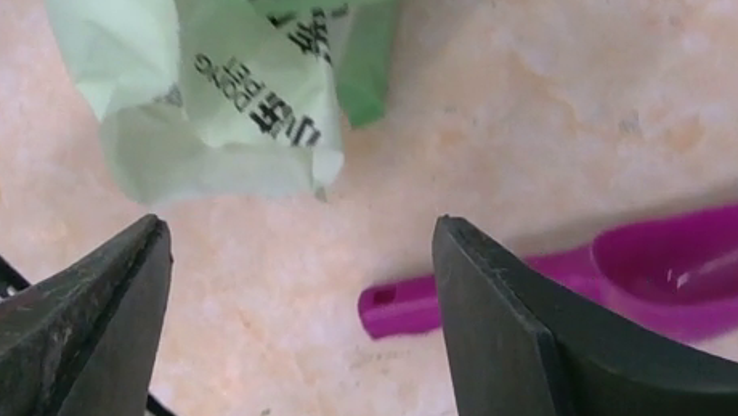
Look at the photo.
> Would a 0.07 m forward shift leave the gripper's fingertips beyond the pale green printed plastic bag at [230, 24]?
no
> State whether the fingertips appear to the right or left of the pale green printed plastic bag at [230, 24] in the image.
right
> Imagine someone sliding the purple plastic scoop at [711, 269] over to the pale green printed plastic bag at [230, 24]. Right or left, in the image?
left
> To put the pale green printed plastic bag at [230, 24] at the purple plastic scoop at [711, 269], which way in the frame must it move? Answer with up or down.
down
